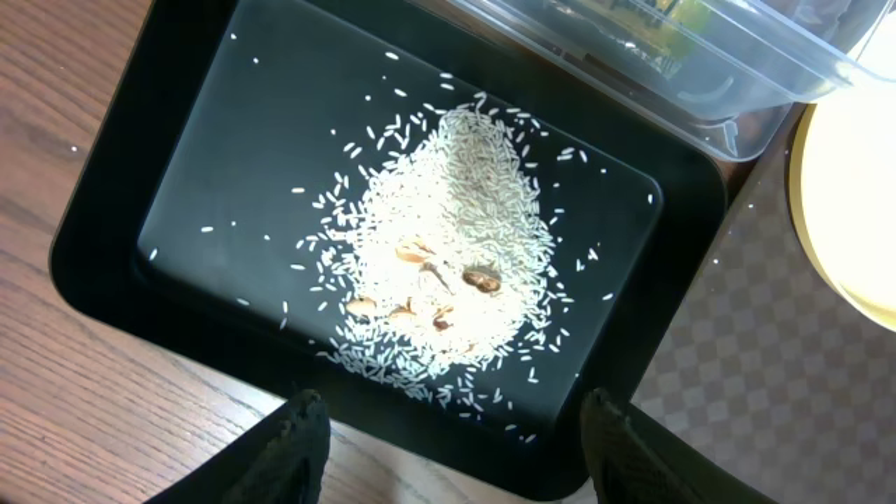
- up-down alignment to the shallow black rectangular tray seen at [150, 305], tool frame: 52 millimetres down
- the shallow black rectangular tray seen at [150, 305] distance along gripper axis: 122 millimetres
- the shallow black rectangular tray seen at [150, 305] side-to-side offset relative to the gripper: 151 millimetres to the left
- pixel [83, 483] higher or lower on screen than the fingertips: lower
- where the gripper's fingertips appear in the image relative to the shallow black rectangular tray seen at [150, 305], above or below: below
